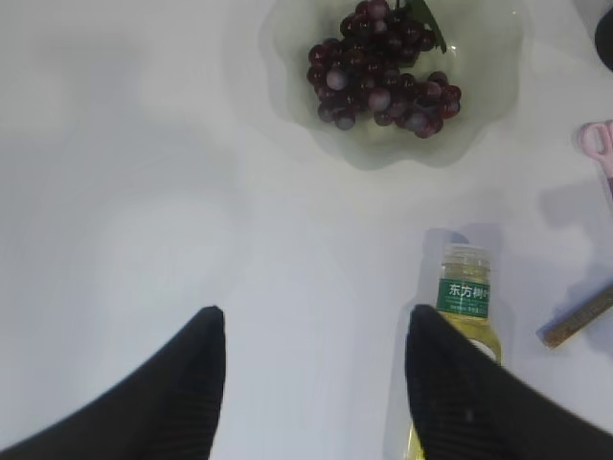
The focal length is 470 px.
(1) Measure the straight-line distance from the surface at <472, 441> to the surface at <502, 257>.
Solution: 38.8 centimeters
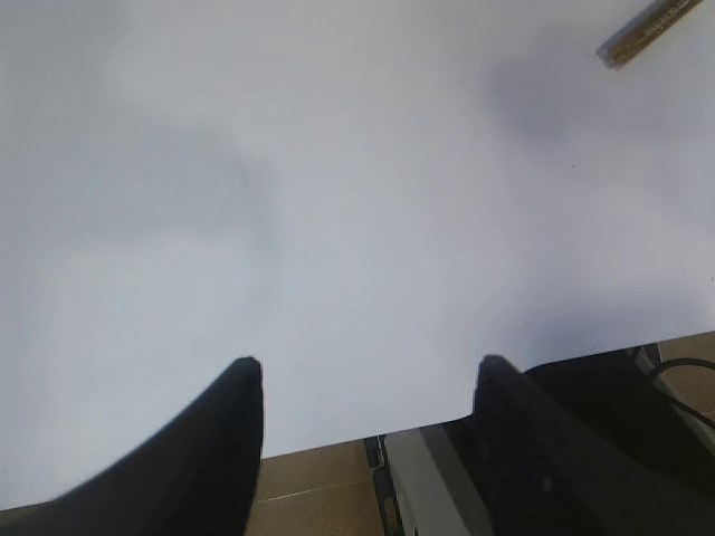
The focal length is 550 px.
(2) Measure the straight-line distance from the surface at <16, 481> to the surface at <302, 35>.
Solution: 32.2 centimeters
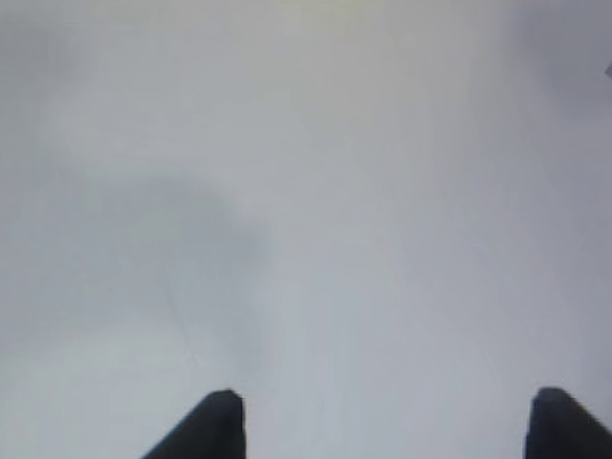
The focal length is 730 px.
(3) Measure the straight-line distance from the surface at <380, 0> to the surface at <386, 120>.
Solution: 5.6 centimeters
